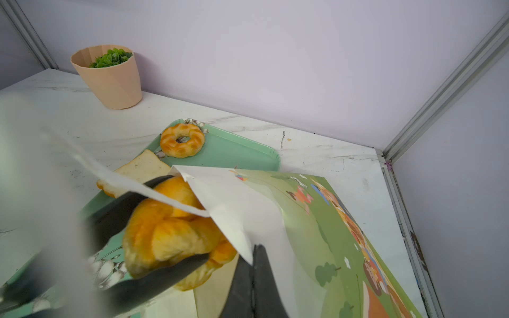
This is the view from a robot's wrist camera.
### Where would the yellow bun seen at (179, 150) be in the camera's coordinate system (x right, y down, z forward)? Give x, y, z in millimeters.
-167, -7, 412

